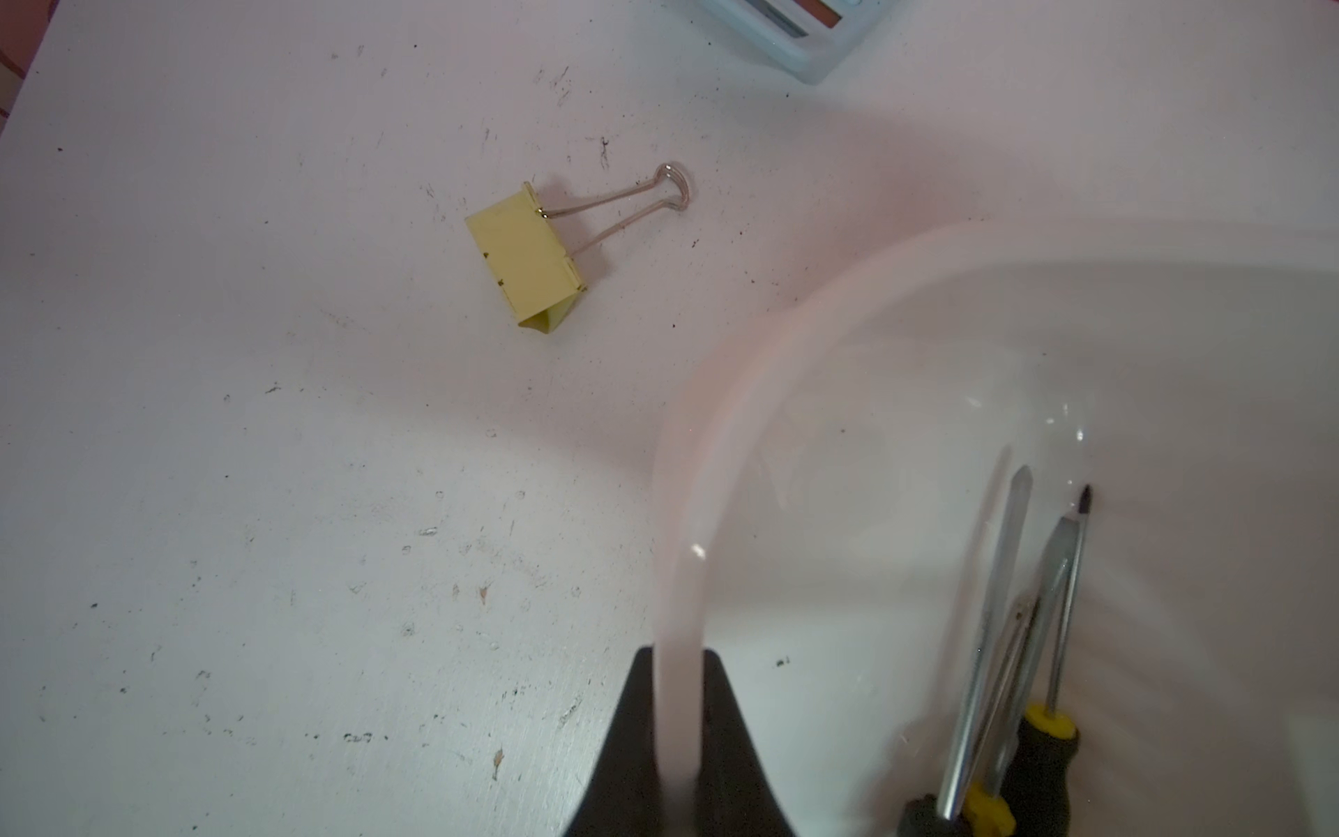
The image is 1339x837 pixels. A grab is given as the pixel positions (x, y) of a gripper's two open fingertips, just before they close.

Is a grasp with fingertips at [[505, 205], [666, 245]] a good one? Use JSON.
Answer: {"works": false, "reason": "slips"}

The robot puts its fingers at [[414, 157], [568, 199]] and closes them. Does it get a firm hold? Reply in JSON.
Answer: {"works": false, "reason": "slips"}

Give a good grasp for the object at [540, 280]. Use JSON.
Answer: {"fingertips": [[485, 303], [588, 241]]}

